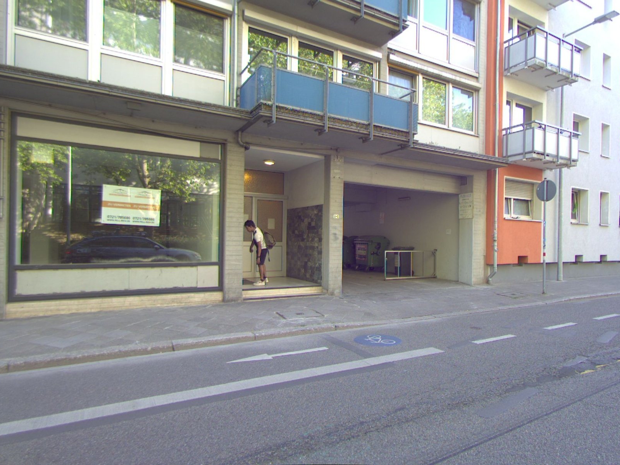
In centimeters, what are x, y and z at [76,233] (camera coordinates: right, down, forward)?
(-1131, 4, 1912)

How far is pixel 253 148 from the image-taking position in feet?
29.6

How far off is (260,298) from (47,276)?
388 centimetres

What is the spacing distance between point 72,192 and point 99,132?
12.0 metres

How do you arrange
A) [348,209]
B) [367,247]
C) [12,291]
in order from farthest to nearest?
1. [348,209]
2. [367,247]
3. [12,291]

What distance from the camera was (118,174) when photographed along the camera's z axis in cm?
1347

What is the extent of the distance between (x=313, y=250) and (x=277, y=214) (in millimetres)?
2355

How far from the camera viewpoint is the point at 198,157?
26.9 ft

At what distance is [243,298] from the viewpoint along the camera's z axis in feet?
27.3

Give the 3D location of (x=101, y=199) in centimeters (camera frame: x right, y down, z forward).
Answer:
(-388, -59, 731)

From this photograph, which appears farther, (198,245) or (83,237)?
(83,237)

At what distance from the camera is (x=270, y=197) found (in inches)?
448

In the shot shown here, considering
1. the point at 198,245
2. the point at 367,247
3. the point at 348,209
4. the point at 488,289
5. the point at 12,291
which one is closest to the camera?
the point at 12,291

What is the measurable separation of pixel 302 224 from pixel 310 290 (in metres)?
1.93

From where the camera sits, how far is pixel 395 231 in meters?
15.3

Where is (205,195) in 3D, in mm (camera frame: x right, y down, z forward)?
(-2463, -835, 9191)

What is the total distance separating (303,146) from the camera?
29.8 feet

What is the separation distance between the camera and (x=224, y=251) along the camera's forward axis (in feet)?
27.0

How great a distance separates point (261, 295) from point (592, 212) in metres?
14.3

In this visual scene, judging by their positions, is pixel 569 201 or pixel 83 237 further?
pixel 83 237

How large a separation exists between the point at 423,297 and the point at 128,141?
24.1ft

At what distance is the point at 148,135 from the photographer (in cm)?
767

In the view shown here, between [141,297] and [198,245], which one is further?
[198,245]
